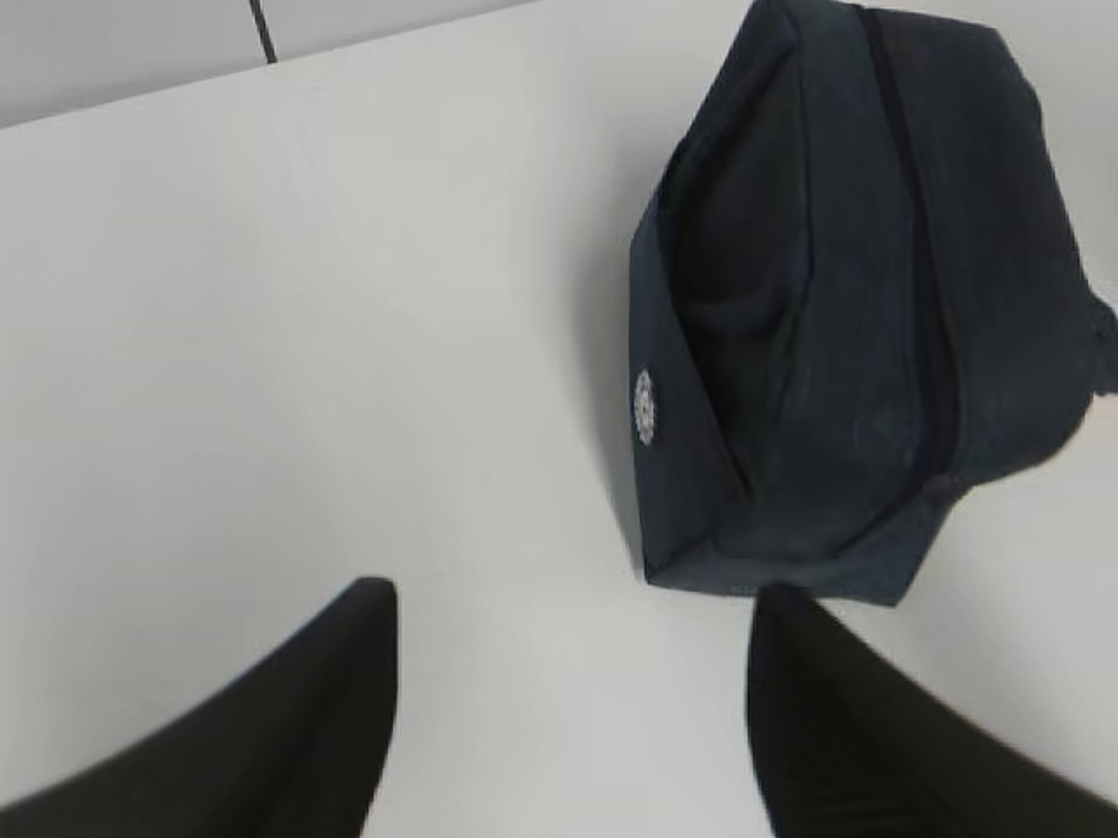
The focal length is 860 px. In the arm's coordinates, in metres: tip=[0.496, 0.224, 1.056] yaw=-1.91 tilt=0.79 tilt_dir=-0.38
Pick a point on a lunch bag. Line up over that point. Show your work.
Lunch bag: at (839, 297)
Going straight down, the gripper lands at: (535, 727)
Gap right in the picture ≈ 0.093 m
Gap up in the picture ≈ 0.123 m
Picture right, in the arm's axes = (cos(yaw), sin(yaw)) = (cos(-1.91), sin(-1.91)) = (-0.333, -0.943)
Picture up, in the arm's axes = (-sin(yaw), cos(yaw)) = (0.943, -0.333)
Move = gap right × picture right + gap up × picture up = 0.093 × (-0.333, -0.943) + 0.123 × (0.943, -0.333) = (0.085, -0.129) m
New position = tip + move = (0.496, 0.224) + (0.085, -0.129) = (0.581, 0.095) m
Length of the move = √(0.085² + (-0.129)²) = 0.154 m
Lined up already (within 0.02 m)? 0.154 ≥ 0.02, so no
